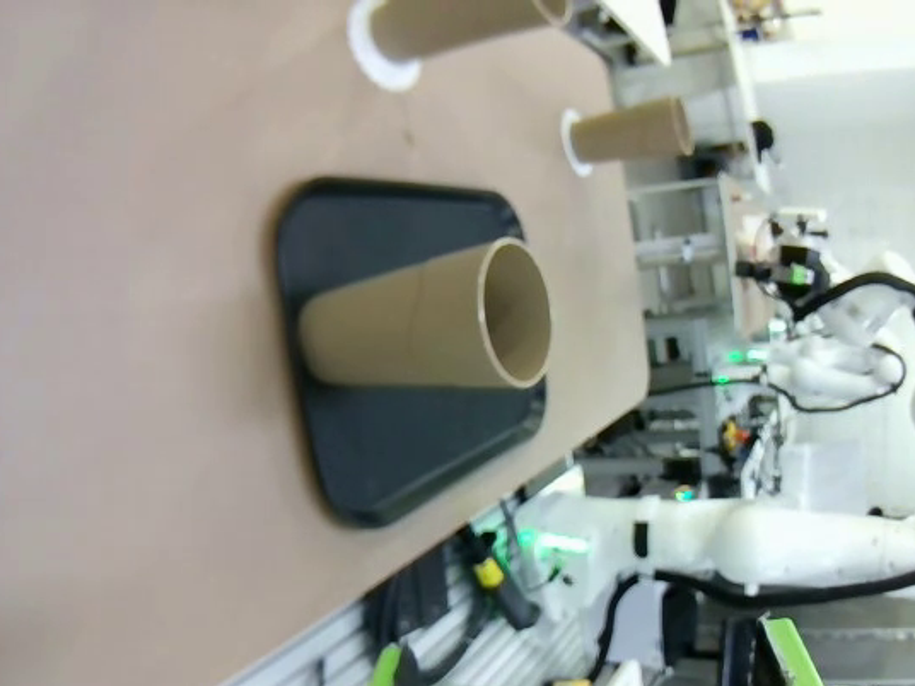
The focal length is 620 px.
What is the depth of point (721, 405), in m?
2.18
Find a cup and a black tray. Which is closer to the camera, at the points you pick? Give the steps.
Cup: at (456, 319), depth ≈ 32.4 cm
Black tray: at (391, 447), depth ≈ 48.6 cm
Depths: 32.4 < 48.6
Answer: cup
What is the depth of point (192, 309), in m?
0.33
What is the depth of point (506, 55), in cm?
65.9
